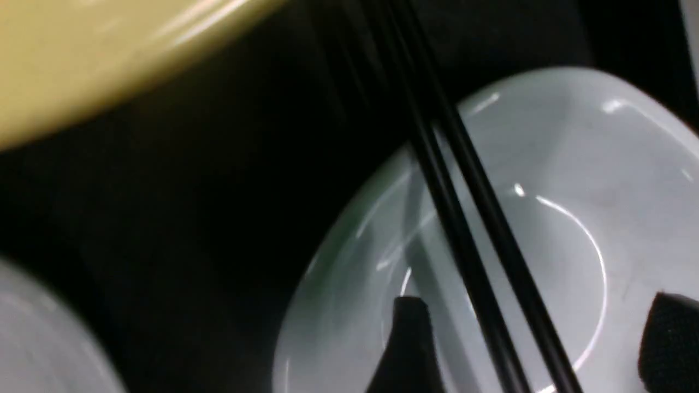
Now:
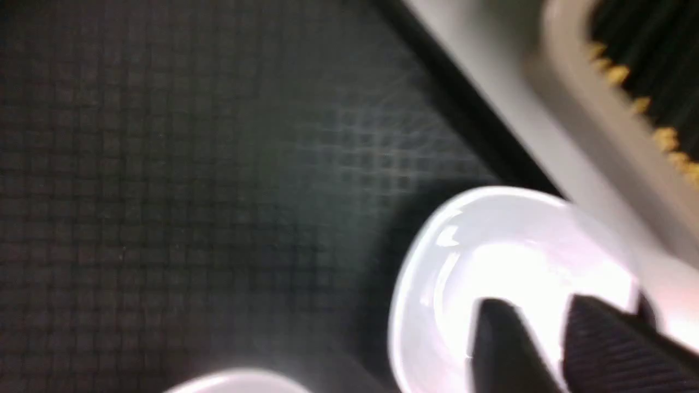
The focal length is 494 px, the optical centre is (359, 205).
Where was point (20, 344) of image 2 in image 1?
out of view
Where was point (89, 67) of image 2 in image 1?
out of view
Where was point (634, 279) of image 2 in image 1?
out of view
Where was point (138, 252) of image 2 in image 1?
out of view
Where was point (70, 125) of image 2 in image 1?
out of view
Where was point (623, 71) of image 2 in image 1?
out of view
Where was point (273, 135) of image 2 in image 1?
out of view
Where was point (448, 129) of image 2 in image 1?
out of view
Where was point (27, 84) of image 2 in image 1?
out of view
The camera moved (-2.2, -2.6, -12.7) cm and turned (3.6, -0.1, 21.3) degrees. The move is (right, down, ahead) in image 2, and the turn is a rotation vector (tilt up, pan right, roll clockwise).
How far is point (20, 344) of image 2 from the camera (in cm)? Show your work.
Same point in image 1: out of view, so can't triangulate
Estimated depth ≈ 23.4 cm
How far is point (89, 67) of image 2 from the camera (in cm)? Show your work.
Same point in image 1: out of view, so can't triangulate
Estimated depth ≈ 22.8 cm
